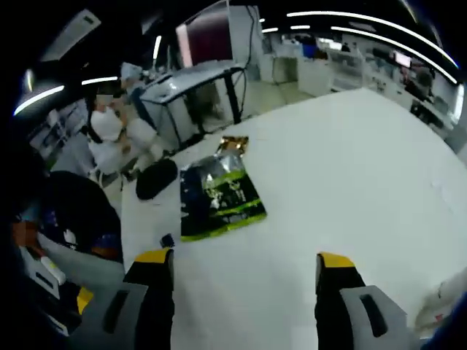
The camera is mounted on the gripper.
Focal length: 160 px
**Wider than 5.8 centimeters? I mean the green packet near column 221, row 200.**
yes

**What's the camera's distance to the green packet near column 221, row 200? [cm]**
21.6

